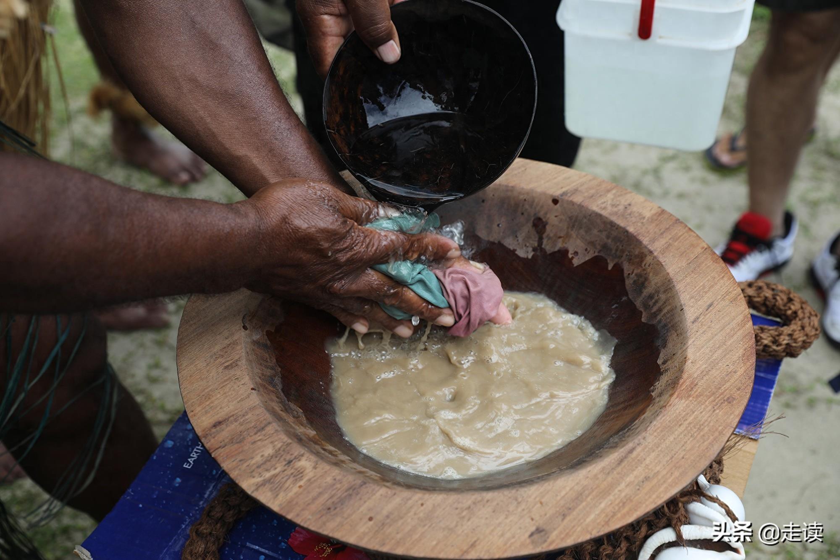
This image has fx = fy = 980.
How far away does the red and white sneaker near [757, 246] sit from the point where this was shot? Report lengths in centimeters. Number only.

205.4

